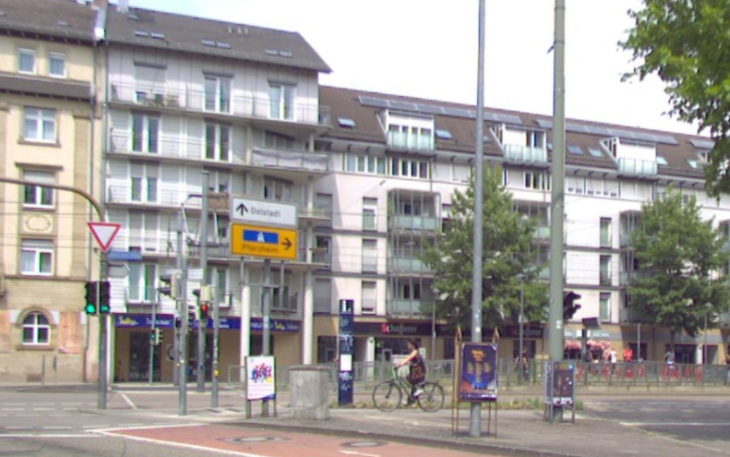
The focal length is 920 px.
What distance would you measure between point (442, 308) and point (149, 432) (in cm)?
4122

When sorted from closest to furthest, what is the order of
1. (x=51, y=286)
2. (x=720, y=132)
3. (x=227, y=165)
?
1. (x=720, y=132)
2. (x=51, y=286)
3. (x=227, y=165)

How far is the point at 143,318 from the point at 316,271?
10.7 m

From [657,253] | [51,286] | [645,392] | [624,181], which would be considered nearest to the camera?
[645,392]

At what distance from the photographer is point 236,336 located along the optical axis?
5945 cm

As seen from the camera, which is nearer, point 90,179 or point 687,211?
point 90,179

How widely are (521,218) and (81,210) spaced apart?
29.5 m

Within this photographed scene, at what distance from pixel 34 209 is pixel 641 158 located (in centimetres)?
4240

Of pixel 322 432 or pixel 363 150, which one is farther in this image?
pixel 363 150

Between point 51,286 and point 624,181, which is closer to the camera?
point 51,286

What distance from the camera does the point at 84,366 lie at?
52962 mm

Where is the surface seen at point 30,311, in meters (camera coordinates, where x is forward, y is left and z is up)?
(52.67, 17.78, -4.52)

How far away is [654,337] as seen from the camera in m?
67.6

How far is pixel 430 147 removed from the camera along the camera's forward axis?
64.8 metres

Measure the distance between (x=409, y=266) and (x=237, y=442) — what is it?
151 ft

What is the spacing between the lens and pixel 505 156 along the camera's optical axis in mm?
66581

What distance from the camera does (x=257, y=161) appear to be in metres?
56.8

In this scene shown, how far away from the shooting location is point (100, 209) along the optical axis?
54.6 metres

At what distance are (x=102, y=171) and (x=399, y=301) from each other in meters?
20.2

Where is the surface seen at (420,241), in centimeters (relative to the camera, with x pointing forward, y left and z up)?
(6335, -394, -84)

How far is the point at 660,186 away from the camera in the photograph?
69.8m

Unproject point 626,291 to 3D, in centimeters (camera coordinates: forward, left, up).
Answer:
(6755, -1974, -450)

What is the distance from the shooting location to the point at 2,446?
15.4 m
